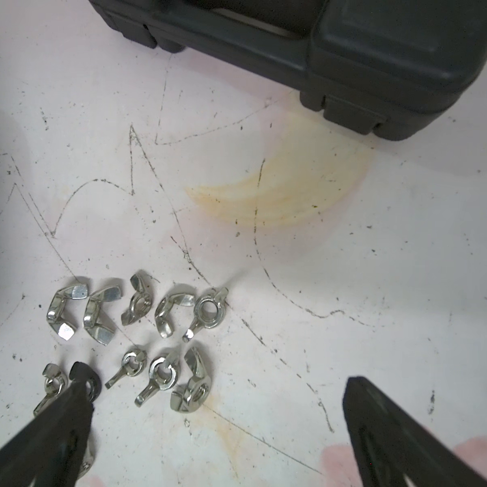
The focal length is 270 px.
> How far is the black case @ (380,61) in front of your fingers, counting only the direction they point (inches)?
3.0 inches from the fingertips.
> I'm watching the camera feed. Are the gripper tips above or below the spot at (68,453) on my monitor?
The gripper tips appear above the spot at (68,453) in the picture.
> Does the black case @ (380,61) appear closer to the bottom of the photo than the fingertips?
No.
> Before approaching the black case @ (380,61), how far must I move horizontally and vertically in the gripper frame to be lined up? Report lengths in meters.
Shift 0.070 meters right and 0.099 meters up.
